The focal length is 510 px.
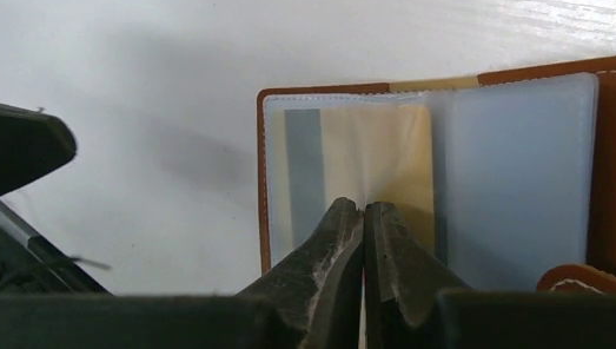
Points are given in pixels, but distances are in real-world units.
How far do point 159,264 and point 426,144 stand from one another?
0.18 m

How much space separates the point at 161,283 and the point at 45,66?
0.18m

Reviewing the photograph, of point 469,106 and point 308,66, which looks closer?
point 469,106

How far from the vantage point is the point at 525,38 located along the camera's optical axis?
0.442 ft

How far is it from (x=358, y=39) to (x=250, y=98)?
0.197 feet

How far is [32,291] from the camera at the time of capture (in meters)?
0.34

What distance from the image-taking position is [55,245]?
0.36 metres

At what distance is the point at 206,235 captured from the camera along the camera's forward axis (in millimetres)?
243

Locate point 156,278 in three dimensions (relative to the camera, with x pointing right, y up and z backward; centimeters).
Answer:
(-7.7, -5.4, -27.7)

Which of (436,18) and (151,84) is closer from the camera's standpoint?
(436,18)

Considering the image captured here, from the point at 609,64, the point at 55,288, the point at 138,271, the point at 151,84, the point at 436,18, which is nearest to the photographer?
the point at 609,64

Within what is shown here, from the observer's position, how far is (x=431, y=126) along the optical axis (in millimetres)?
145

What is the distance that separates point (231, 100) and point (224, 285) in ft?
0.27

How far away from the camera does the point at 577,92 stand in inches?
4.39

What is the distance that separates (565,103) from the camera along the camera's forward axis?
4.44 inches

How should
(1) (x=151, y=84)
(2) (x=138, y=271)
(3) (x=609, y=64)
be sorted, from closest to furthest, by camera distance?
(3) (x=609, y=64), (1) (x=151, y=84), (2) (x=138, y=271)

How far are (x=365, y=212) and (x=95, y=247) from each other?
0.23 meters

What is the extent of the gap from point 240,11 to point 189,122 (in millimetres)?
60

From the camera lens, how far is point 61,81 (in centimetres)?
33.6

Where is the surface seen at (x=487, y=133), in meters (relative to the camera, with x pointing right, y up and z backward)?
(0.048, 0.011, -0.130)

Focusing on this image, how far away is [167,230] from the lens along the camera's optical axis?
266 mm

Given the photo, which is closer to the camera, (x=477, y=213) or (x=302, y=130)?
(x=477, y=213)

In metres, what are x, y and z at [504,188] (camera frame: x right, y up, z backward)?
(0.051, -0.004, -0.127)
